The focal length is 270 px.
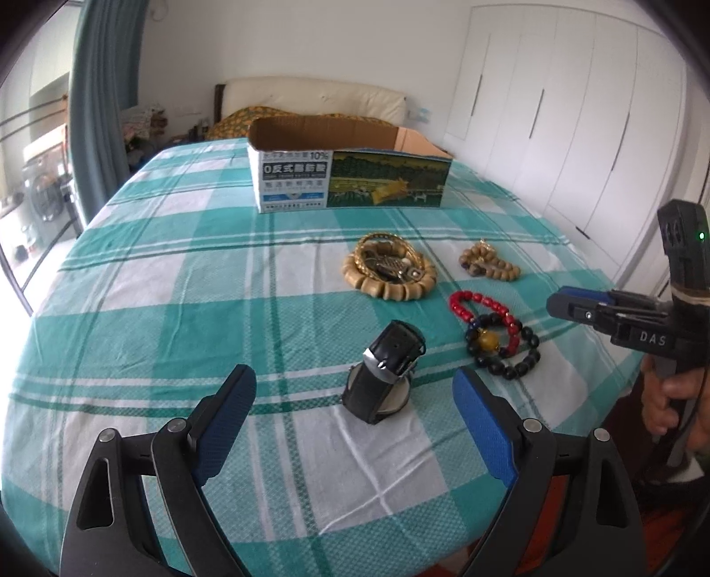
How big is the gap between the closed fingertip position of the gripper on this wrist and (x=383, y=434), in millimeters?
53

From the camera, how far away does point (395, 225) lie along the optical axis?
33.7 cm

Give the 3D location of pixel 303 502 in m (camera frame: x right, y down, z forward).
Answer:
(-0.025, 0.106, 0.109)

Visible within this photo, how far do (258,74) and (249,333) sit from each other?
99.82 inches

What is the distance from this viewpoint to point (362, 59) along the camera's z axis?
1.831 meters

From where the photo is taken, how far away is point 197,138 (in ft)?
6.074

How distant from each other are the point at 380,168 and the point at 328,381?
0.273 m

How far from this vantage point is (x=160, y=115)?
1.516 metres

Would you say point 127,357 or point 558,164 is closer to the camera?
point 127,357

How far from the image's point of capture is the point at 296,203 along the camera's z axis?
325 millimetres

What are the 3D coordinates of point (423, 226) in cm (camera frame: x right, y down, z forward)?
(9.4, -9.0, 34.8)

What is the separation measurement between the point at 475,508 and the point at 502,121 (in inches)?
107.36

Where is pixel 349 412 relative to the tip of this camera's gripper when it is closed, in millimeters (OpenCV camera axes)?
(-1, 36, 23)

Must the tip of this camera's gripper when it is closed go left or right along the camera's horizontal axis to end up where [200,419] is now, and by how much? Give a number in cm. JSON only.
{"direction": "left", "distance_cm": 4.7}

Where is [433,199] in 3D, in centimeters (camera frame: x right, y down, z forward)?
(12.4, -14.5, 38.9)

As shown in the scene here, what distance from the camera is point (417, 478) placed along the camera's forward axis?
0.411ft

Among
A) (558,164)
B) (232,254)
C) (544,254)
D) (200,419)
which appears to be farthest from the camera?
(558,164)

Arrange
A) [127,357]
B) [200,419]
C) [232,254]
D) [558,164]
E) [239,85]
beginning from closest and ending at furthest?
[200,419], [127,357], [232,254], [558,164], [239,85]

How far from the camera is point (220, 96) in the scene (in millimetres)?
1663

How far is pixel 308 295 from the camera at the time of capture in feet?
0.729

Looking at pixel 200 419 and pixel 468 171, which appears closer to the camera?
pixel 200 419

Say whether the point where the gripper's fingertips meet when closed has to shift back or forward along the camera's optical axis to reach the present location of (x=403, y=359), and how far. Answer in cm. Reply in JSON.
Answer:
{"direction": "back", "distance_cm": 1.9}

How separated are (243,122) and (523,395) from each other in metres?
2.221

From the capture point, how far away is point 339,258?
0.267 metres

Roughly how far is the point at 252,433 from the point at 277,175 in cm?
26.9

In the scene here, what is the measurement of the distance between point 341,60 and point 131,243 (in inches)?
101.05

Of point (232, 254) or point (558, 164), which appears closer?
point (232, 254)
